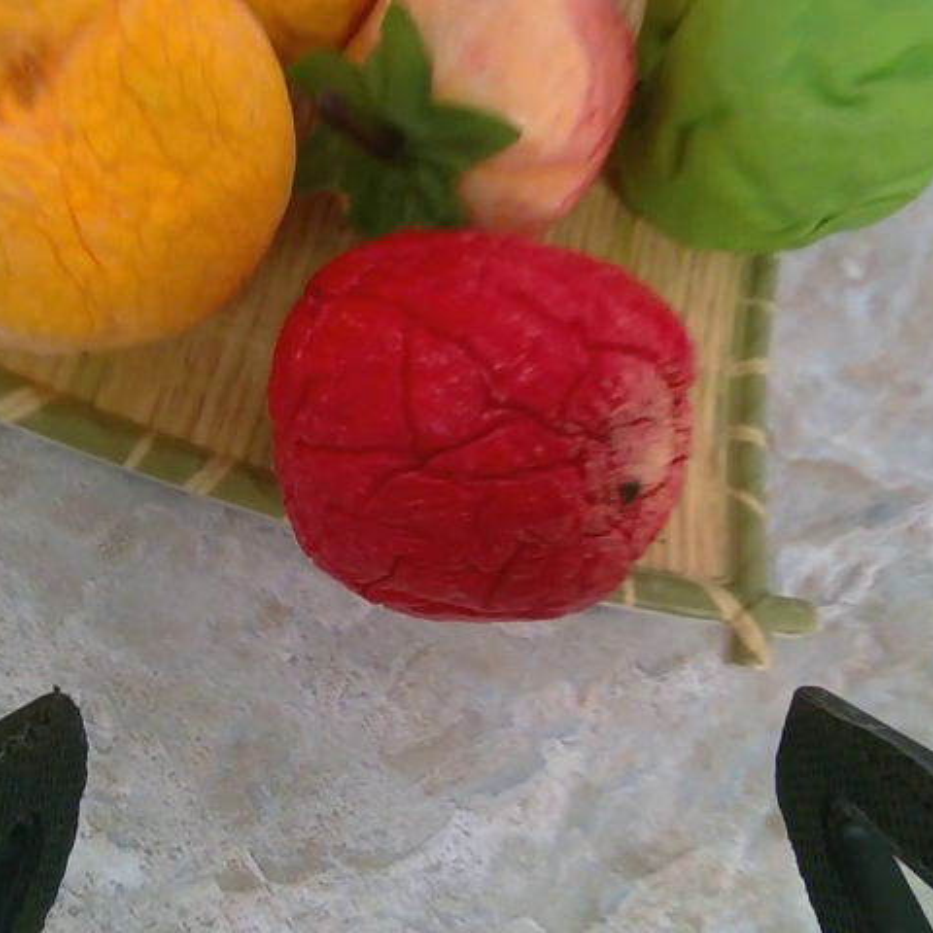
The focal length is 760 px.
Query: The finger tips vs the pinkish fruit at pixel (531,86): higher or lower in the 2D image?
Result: The finger tips are lower in the 2D image.
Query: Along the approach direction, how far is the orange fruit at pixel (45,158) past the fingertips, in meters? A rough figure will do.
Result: That'd be 0.03 meters.
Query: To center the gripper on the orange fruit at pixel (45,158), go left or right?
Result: It's left for the orange fruit at pixel (45,158).
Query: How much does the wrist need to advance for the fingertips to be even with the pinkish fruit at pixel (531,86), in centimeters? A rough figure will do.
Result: About 6 centimeters, forward only.
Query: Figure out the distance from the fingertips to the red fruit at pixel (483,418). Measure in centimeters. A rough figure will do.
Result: Around 4 centimeters to the red fruit at pixel (483,418).
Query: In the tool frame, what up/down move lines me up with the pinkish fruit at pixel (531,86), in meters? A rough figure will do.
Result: The up/down offset of the pinkish fruit at pixel (531,86) from the tool axis, in the tool frame, is 0.07 meters up.
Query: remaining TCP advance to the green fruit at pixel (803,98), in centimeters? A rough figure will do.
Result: It's 8 centimeters.
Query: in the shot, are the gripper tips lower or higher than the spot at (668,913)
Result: In the shot, the gripper tips appear higher than the spot at (668,913).
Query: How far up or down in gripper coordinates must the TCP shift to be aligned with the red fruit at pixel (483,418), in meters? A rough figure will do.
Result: For the arm to point straight at the red fruit at pixel (483,418), its up/down shift in gripper coordinates is 0.03 meters up.
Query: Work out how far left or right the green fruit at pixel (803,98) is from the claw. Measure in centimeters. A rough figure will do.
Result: Looks like 7 centimeters right.
